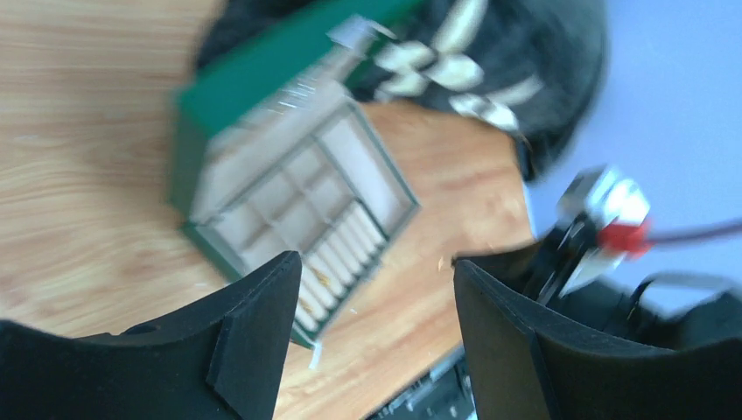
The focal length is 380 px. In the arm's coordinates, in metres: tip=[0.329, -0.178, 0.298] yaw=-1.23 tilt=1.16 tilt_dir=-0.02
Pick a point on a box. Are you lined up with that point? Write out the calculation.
Box: at (287, 183)
Going straight down, the gripper lands at: (193, 265)
Offset right in the picture ≈ 0.071 m
Offset up in the picture ≈ 0.085 m
Picture right, in the arm's axes = (cos(yaw), sin(yaw)) = (cos(-1.23), sin(-1.23)) = (0.334, -0.942)
Picture up, in the arm's axes = (-sin(yaw), cos(yaw)) = (0.942, 0.334)
Move = offset right * picture right + offset up * picture up = 0.071 * (0.334, -0.942) + 0.085 * (0.942, 0.334) = (0.104, -0.038) m
Target = tip + move = (0.329, -0.178) + (0.104, -0.038) = (0.433, -0.216) m
Length of the move = sqrt(0.104^2 + (-0.038)^2) = 0.111 m
Lined up (within 0.02 m)? 0.111 >= 0.02, so no
